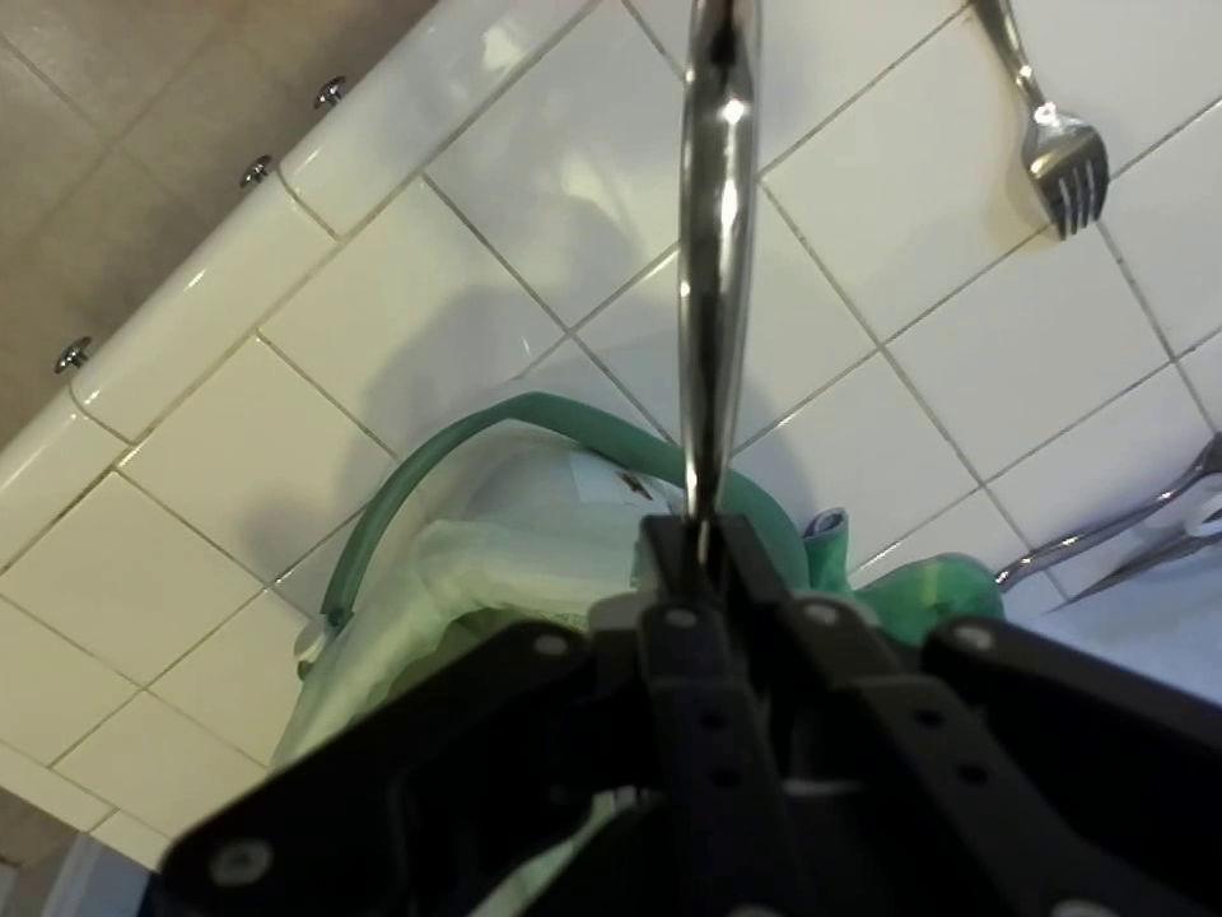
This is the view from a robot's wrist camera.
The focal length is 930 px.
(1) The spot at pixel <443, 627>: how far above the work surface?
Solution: 21.9 centimetres
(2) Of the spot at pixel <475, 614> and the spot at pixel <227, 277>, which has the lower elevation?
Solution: the spot at pixel <227, 277>
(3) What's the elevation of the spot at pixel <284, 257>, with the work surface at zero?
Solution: 0.0 centimetres
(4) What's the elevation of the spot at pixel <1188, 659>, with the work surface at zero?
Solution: 6.2 centimetres
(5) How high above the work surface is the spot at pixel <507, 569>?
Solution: 21.6 centimetres
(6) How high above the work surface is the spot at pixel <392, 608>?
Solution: 21.6 centimetres
